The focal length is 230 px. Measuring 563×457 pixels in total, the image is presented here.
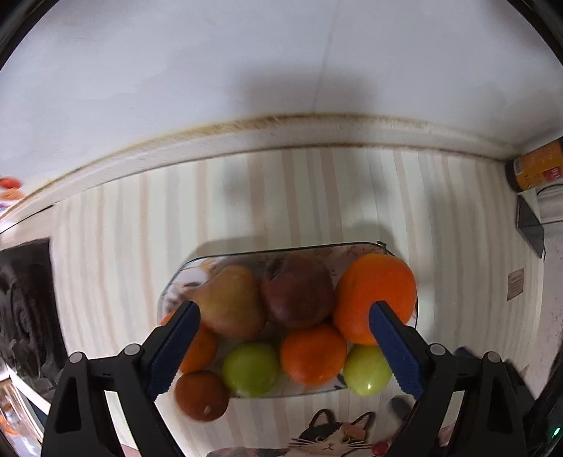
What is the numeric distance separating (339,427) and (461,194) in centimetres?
37.3

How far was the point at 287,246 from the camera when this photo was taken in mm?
240

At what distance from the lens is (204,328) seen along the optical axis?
0.184m

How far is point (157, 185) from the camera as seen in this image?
0.804 feet

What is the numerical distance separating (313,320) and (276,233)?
0.102 m

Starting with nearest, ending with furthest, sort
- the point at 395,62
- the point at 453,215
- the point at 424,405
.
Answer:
the point at 424,405
the point at 395,62
the point at 453,215

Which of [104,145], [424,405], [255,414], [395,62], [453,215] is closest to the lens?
[424,405]

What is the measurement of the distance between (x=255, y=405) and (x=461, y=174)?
429 millimetres

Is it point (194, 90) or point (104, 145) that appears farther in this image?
point (104, 145)

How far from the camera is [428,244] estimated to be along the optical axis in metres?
0.241

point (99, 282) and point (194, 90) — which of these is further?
point (99, 282)

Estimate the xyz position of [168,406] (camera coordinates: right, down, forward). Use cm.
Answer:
(-16.0, 24.6, 21.3)

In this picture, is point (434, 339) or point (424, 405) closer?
point (424, 405)

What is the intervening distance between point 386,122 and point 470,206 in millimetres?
186

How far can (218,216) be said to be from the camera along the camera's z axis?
242 mm

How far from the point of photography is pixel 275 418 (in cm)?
21.5

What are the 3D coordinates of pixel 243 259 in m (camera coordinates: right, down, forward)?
(-0.036, 0.029, 0.211)

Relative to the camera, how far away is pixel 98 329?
0.223 m

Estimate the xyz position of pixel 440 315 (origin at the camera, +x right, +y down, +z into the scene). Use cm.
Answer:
(21.3, 11.4, 23.1)

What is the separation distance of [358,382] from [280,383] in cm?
8.7

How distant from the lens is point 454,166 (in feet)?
0.830

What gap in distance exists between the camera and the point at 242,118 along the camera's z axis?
0.205 m

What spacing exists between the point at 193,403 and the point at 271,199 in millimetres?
220
